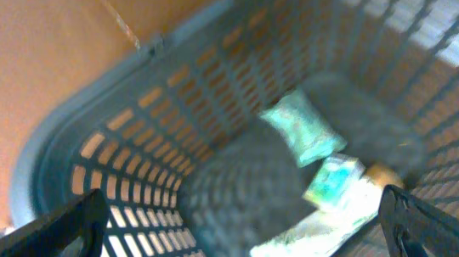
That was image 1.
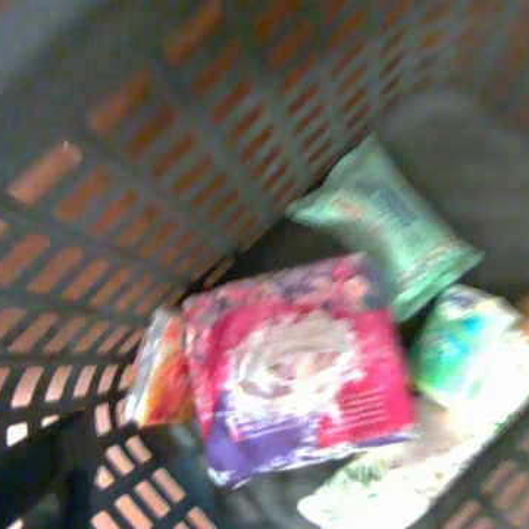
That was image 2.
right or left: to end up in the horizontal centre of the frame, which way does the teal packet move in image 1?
Left
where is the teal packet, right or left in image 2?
Right
